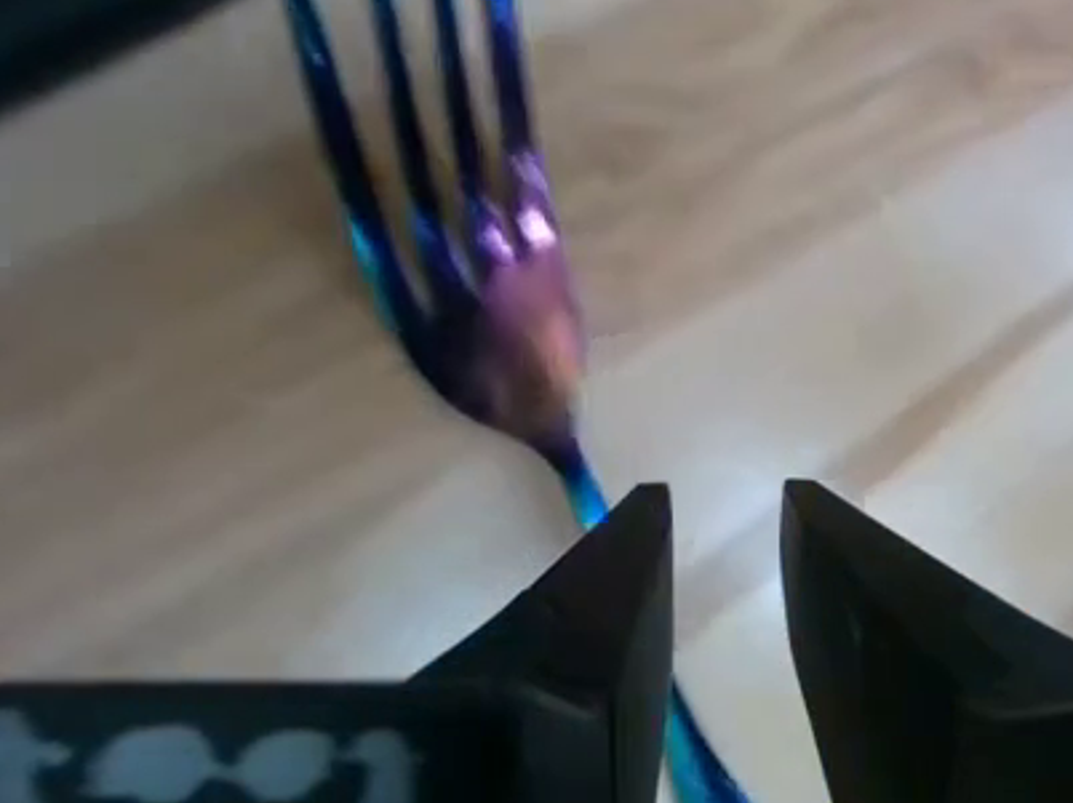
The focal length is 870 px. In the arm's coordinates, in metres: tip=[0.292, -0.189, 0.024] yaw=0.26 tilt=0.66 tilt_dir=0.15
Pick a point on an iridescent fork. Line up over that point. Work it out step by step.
Iridescent fork: pixel (487, 332)
Spot straight below the gripper: (596, 429)
Offset right in the picture ≈ -0.017 m
Offset up in the picture ≈ 0.020 m
Picture right, in the arm's axes = (cos(yaw), sin(yaw)) = (cos(0.26), sin(0.26)) = (0.966, 0.257)
Picture up, in the arm's axes = (-sin(yaw), cos(yaw)) = (-0.257, 0.966)
Move = offset right × picture right + offset up × picture up = -0.017 × (0.966, 0.257) + 0.020 × (-0.257, 0.966) = (-0.022, 0.015) m
Target = tip + move = (0.292, -0.189) + (-0.022, 0.015) = (0.270, -0.174) m
Distance to move = √((-0.022)² + 0.015²) = 0.027 m
Lined up to begin with (within 0.02 m)? 0.027 ≥ 0.02, so no
